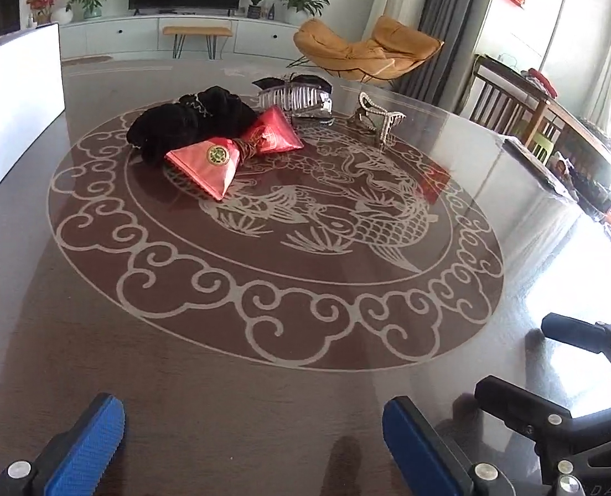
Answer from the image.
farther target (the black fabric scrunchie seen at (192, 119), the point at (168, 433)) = The black fabric scrunchie seen at (192, 119).
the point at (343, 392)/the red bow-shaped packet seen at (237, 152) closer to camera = The point at (343, 392).
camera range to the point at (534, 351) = 187 millimeters.
